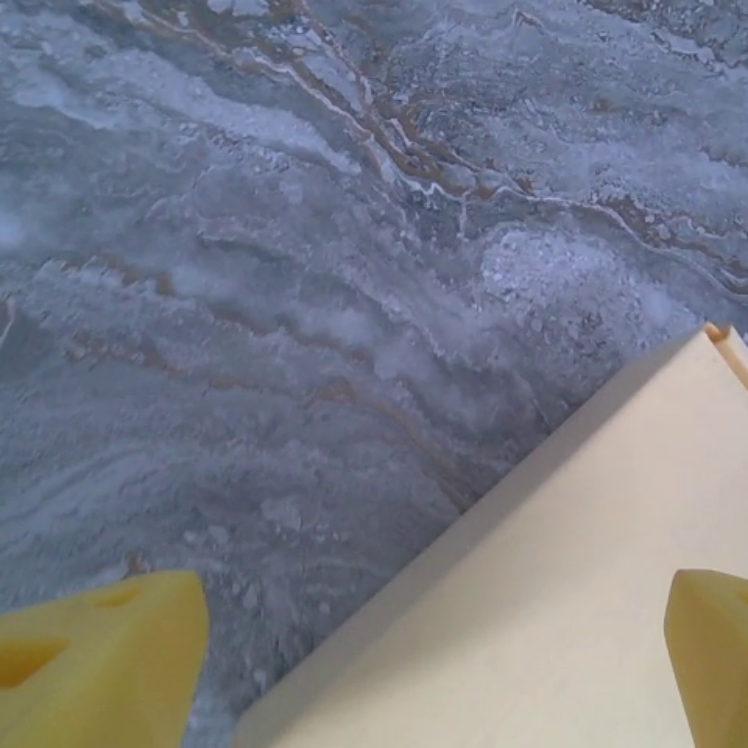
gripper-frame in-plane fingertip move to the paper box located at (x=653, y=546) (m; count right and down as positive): 0.051, 0.025
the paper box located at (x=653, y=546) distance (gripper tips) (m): 0.070
